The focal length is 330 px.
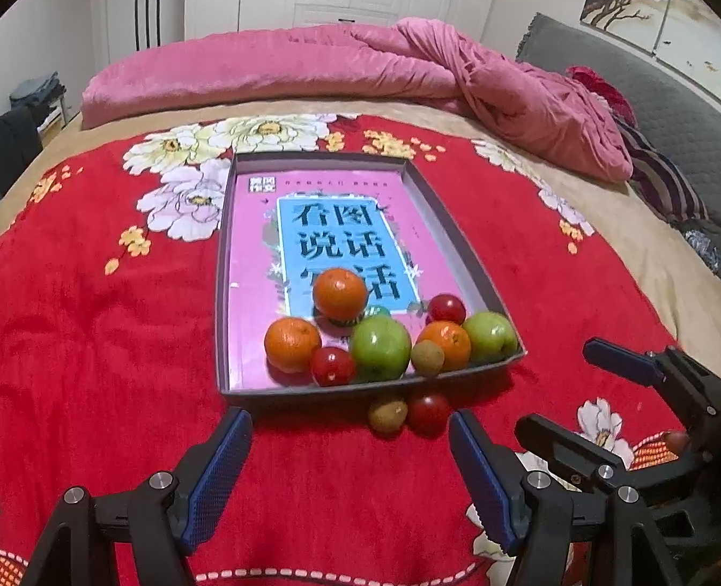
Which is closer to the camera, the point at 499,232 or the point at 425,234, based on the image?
the point at 425,234

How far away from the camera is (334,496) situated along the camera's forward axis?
17.7cm

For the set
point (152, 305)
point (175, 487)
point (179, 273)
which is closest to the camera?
point (175, 487)

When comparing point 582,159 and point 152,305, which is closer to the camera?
point 152,305

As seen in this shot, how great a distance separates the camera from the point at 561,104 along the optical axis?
1.898 feet

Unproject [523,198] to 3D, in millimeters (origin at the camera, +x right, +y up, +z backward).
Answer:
(255, 154, -461)

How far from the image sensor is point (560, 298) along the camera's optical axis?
0.335 metres

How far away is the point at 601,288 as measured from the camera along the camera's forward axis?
363 mm

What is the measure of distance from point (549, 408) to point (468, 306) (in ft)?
0.397

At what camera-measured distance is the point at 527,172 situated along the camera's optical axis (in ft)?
1.774

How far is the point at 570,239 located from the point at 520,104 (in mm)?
377

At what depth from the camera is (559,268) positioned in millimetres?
374

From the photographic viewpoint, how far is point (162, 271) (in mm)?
259

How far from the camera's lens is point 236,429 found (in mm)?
98

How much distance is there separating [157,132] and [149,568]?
23.06 inches

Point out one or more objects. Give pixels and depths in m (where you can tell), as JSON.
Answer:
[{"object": "tray", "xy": [231, 259]}, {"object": "kiwi", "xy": [387, 415], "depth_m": 0.205}]

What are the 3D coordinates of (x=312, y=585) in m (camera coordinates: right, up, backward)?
(-0.028, -0.168, -0.134)

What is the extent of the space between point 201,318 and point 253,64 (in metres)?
0.648
